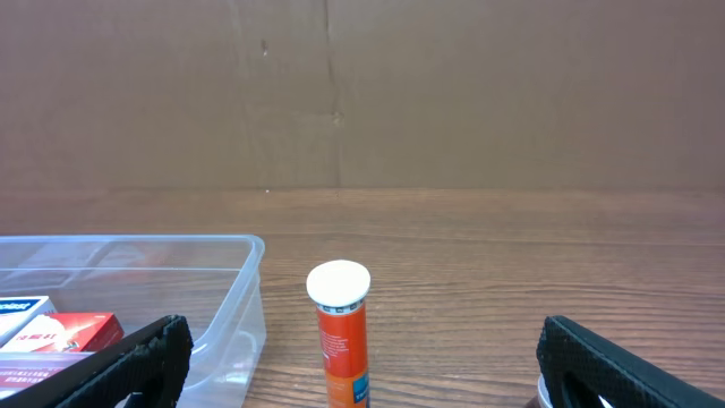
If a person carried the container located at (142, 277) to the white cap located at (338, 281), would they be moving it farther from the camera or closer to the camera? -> closer
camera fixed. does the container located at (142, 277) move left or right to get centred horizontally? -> right
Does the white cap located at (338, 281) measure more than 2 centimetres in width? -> Yes
